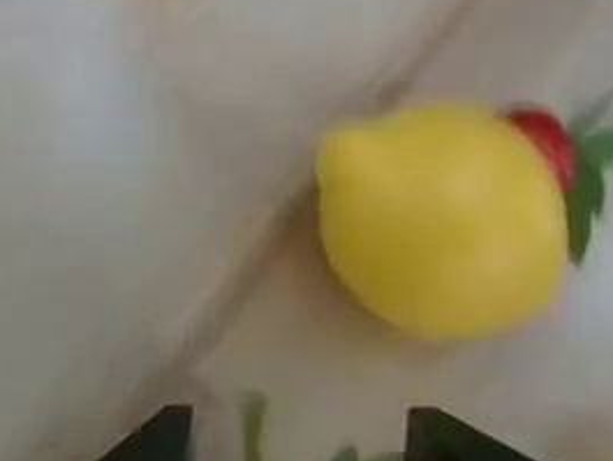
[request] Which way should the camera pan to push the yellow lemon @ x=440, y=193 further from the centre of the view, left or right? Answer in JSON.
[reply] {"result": "left"}
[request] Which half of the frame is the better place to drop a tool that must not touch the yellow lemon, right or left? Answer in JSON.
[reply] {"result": "left"}
